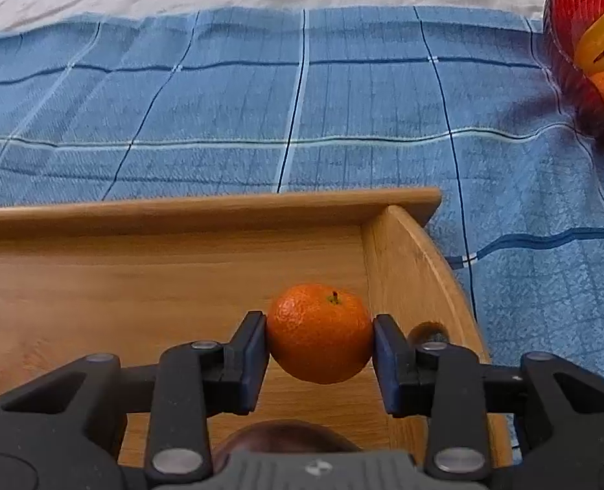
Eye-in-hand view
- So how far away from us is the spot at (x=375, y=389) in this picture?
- Around 0.194m.
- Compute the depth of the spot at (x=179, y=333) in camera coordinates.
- Around 0.216m.
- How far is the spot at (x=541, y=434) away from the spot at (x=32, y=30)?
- Around 0.569m.
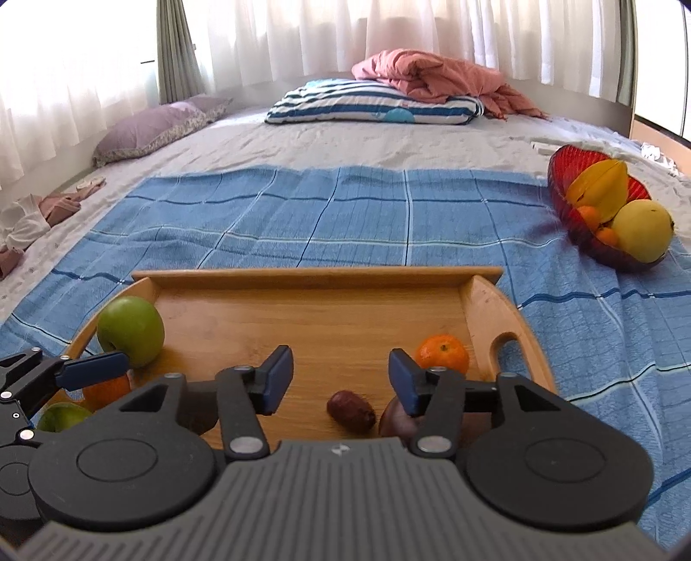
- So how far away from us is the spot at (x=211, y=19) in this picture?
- Around 1.138m.
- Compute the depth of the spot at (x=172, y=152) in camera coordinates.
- Around 0.872m.
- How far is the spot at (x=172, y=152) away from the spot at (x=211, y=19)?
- Around 0.940m.
